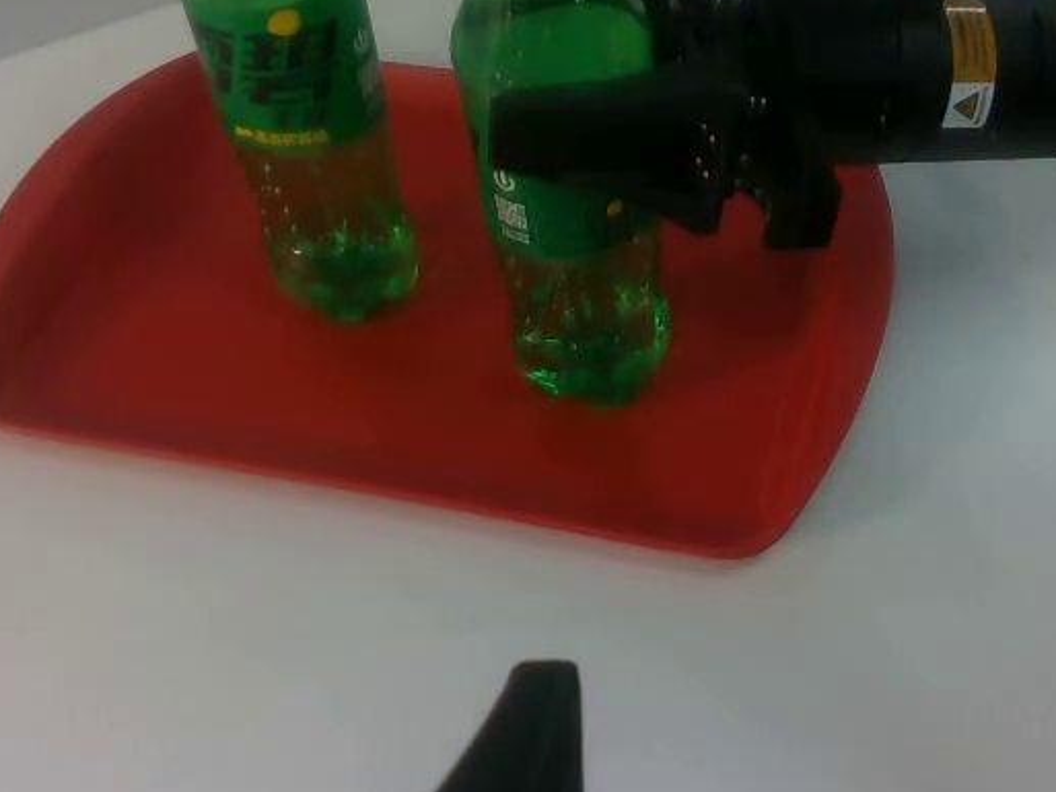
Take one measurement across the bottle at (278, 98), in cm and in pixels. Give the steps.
Real size: about 5.9 cm
Edges: (223, 117), (377, 65)
Apparent size = sqrt((377 - 223)^2 + (117 - 65)^2) = 163 px
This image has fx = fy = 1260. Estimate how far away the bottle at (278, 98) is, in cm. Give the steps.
Depth = focal length * real size / apparent size = 1260 * 5.9 / 163 = 45.6 cm
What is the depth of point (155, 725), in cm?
42.7
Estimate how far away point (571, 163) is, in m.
0.38
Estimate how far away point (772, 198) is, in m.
0.40
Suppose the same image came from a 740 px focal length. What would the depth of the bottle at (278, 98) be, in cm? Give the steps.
Depth = focal length * real size / apparent size = 740 * 5.9 / 163 = 26.8 cm
